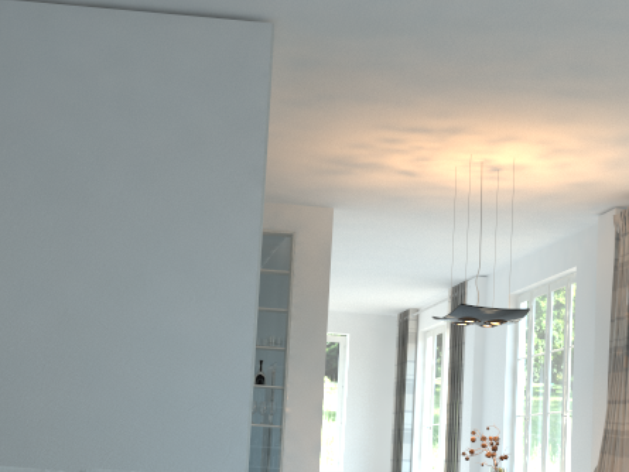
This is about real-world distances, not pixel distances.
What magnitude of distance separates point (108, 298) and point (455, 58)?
2412 millimetres

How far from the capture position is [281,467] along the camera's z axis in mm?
10765

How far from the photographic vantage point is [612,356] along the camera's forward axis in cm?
1015

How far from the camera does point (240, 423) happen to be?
20.5ft

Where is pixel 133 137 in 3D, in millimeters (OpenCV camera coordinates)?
(-926, -502, 6402)

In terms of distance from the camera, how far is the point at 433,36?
22.3ft

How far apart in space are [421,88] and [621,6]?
1647 mm

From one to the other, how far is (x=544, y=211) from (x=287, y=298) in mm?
2326

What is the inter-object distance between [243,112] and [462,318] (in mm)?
3129

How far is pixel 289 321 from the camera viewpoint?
36.1 feet

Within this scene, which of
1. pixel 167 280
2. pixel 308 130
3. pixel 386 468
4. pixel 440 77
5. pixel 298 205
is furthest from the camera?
pixel 386 468

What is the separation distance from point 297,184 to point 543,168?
2.03 metres

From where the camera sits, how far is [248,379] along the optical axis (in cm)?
628

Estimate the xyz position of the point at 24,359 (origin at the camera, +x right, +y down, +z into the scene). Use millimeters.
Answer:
(-1439, 612, 6115)

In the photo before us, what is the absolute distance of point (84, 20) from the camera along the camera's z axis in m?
6.47

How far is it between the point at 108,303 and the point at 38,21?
150 cm

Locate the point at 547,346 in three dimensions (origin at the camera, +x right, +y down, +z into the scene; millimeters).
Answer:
(2298, 1106, 12604)

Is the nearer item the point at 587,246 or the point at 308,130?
the point at 308,130

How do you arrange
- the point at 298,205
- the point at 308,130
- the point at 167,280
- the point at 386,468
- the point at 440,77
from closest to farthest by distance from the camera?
1. the point at 167,280
2. the point at 440,77
3. the point at 308,130
4. the point at 298,205
5. the point at 386,468

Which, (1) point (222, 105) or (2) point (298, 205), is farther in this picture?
(2) point (298, 205)

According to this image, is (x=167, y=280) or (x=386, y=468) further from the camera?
(x=386, y=468)

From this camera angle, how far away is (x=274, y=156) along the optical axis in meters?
9.49

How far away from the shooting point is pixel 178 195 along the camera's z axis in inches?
251
